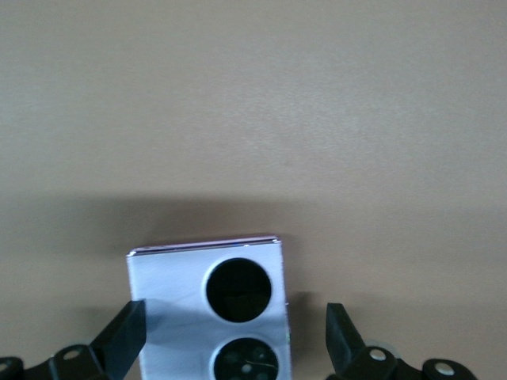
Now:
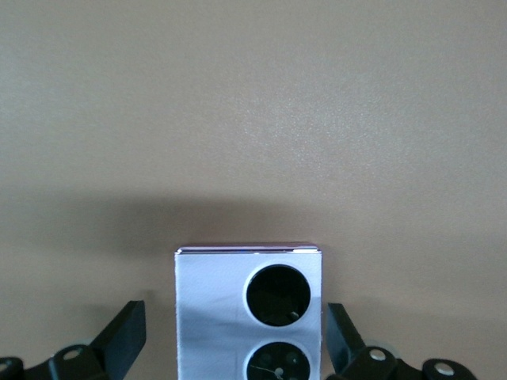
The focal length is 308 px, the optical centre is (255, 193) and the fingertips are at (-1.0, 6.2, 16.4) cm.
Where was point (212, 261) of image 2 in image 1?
[167, 260]
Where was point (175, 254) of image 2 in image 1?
[128, 256]
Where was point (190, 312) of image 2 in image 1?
[149, 314]
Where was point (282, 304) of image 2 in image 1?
[244, 299]
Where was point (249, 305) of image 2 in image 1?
[209, 303]
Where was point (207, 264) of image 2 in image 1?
[162, 264]
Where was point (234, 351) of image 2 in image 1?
[199, 350]
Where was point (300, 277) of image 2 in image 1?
[260, 269]
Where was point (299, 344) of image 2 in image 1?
[265, 339]
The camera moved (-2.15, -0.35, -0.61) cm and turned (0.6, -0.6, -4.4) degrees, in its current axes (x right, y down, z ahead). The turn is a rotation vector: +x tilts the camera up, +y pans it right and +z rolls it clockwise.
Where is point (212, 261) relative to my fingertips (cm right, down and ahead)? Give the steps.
Match in image 1: (167, 260)
Lens distortion: small
With the camera's turn undone = (167, 260) rotated by (-0.6, 0.6, 4.4) degrees = (165, 256)
Disparity in x = 165 − 212 = -47 px
Pixels from centre = 165 − 255 = -90 px
Depth = (focal length × move right − pixels from centre × move ahead) ÷ disparity = (308 × (-2.15) − (-90) × (-0.61)) ÷ (-47) = (-662.2 − 54.9) ÷ (-47) = -717.1 ÷ (-47) = 15.3 cm
Right of the camera = (x − centre x) × depth ÷ focal length = (212 − 255) × 15.3 ÷ 308 = -2.1 cm
Down from the camera = (y − centre y) × depth ÷ focal length = (261 − 193) × 15.3 ÷ 308 = 3.4 cm
From the fingertips = (right, down, depth) − fingertips = (-2.1, 3.4, 15.3) − (-1.0, 6.2, 16.4) = (-1.1, -2.8, -1.1) cm
Between the fingers? no
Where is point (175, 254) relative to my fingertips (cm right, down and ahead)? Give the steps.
Match in image 1: (128, 256)
Lens distortion: small
With the camera's turn undone = (128, 256) rotated by (-0.6, 0.6, 4.4) degrees = (127, 249)
Disparity in x = 127 − 175 = -48 px
Pixels from centre = 127 − 255 = -128 px
Depth = (focal length × move right − pixels from centre × move ahead) ÷ disparity = (308 × (-2.15) − (-128) × (-0.61)) ÷ (-48) = (-662.2 − 78.08) ÷ (-48) = -740.28 ÷ (-48) = 15.4 cm
Right of the camera = (x − centre x) × depth ÷ focal length = (175 − 255) × 15.4 ÷ 308 = -4.0 cm
Down from the camera = (y − centre y) × depth ÷ focal length = (254 − 193) × 15.4 ÷ 308 = 3.0 cm
From the fingertips = (right, down, depth) − fingertips = (-4.0, 3.0, 15.4) − (-1.0, 6.2, 16.4) = (-3.0, -3.2, -1.0) cm
Between the fingers? no
